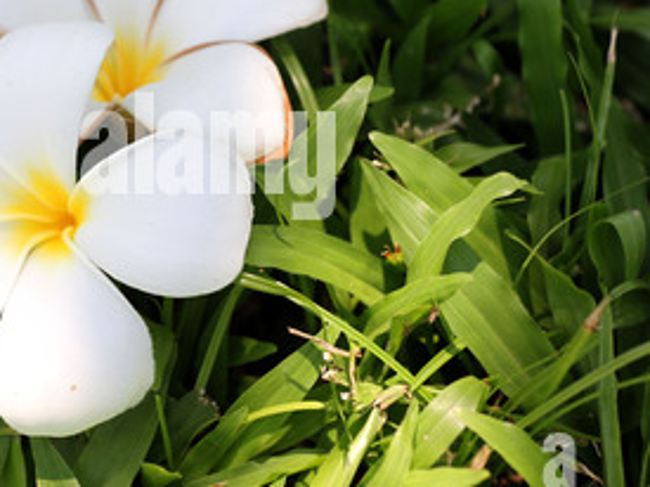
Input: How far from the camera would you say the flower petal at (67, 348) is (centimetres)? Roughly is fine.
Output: about 29 cm
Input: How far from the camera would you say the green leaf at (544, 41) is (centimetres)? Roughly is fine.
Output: about 34 cm
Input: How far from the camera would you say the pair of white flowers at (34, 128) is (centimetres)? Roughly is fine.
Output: about 30 cm
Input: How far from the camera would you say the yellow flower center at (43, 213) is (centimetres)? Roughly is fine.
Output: about 30 cm
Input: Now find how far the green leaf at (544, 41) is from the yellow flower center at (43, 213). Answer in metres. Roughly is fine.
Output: about 0.11 m
